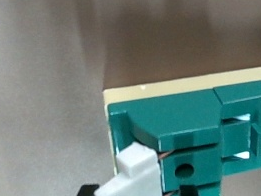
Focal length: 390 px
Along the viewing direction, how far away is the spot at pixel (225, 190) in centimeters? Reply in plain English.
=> Seen from the camera, the spot at pixel (225, 190) lies at a depth of 23.8 centimetres.
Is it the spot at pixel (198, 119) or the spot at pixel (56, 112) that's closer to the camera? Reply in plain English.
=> In the depth comparison of the spot at pixel (198, 119) and the spot at pixel (56, 112), the closer one is the spot at pixel (198, 119).
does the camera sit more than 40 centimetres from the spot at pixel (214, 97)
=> Nope
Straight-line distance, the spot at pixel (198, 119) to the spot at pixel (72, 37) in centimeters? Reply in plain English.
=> The estimated distance from the spot at pixel (72, 37) to the spot at pixel (198, 119) is 7.0 centimetres.
